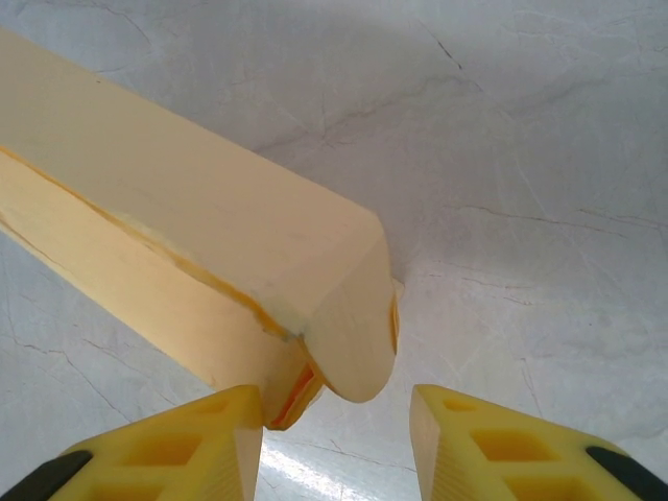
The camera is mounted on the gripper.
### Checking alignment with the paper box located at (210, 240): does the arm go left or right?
Left.

